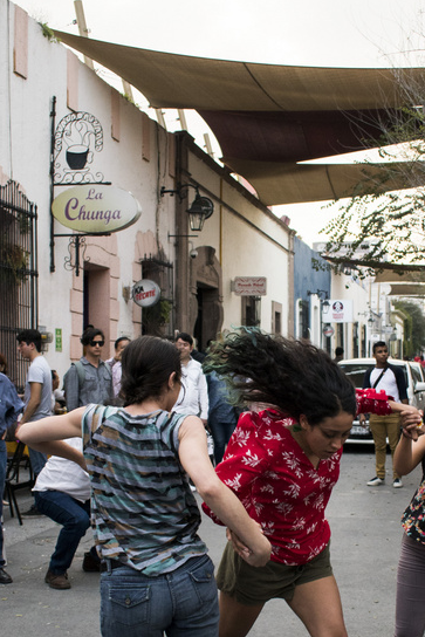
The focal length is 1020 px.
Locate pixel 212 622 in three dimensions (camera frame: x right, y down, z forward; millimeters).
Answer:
(-1, 996, 3282)

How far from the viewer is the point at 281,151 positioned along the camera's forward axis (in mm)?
20872

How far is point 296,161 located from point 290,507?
18.2 metres

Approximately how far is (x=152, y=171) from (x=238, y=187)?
6.96 metres

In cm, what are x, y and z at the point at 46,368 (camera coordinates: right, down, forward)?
(-156, 47, 969)

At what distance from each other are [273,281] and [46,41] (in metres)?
19.9

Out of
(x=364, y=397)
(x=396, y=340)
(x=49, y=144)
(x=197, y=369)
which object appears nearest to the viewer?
(x=364, y=397)

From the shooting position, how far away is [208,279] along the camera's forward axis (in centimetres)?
2330

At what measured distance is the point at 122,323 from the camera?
17469 mm

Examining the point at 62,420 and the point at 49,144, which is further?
the point at 49,144

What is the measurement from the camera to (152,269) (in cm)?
1956

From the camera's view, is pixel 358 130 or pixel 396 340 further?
pixel 396 340

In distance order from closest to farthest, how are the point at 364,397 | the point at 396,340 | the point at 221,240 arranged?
the point at 364,397, the point at 221,240, the point at 396,340

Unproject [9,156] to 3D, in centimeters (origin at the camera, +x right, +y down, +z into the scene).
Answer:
(-255, -203, 1328)

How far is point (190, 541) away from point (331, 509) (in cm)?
799

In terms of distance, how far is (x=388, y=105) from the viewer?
16556 millimetres

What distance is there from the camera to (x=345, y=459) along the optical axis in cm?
1727

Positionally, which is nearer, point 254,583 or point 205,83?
point 254,583

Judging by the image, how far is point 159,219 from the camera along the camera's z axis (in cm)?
2016

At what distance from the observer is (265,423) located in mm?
3770

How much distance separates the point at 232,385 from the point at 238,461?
354 millimetres

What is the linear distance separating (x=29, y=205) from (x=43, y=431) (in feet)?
35.1

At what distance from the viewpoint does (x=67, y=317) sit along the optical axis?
595 inches
